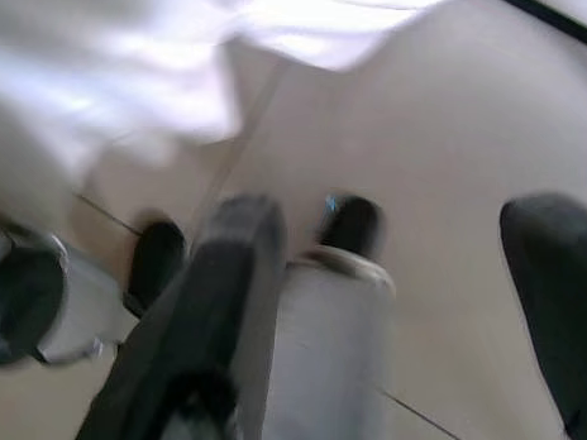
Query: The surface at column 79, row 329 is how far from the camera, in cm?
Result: around 41.0cm
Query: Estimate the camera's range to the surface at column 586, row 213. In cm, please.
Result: around 8.3cm
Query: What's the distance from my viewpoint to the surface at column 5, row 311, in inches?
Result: around 12.7in
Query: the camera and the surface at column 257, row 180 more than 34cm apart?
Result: yes
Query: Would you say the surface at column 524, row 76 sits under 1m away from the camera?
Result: yes
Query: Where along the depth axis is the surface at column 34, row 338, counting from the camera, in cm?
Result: around 35.2cm
